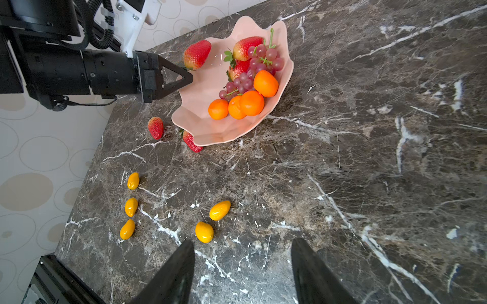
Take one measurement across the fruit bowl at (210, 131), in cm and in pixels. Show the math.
Actual span ≈ 23.6 cm
Edges: (202, 146), (264, 29)
Span in pixels = sqrt((264 - 202)^2 + (146 - 29)^2) = 132 px
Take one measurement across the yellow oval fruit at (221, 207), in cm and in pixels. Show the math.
Actual span ≈ 4.0 cm
Edges: (210, 218), (229, 201)
Span in pixels = sqrt((229 - 210)^2 + (218 - 201)^2) = 25 px
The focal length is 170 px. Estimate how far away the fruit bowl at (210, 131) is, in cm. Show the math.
Distance from the camera = focal length * actual span / span in pixels = 170 * 23.6 / 132 = 30.4 cm
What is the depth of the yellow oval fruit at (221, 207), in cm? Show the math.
Distance from the camera = focal length * actual span / span in pixels = 170 * 4.0 / 25 = 27.2 cm
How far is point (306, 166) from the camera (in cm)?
26.0
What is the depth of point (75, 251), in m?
0.466
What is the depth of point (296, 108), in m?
0.297
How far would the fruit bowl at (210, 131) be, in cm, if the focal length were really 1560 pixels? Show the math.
Distance from the camera = focal length * actual span / span in pixels = 1560 * 23.6 / 132 = 278.9 cm
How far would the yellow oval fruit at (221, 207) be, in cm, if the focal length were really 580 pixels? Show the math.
Distance from the camera = focal length * actual span / span in pixels = 580 * 4.0 / 25 = 92.8 cm
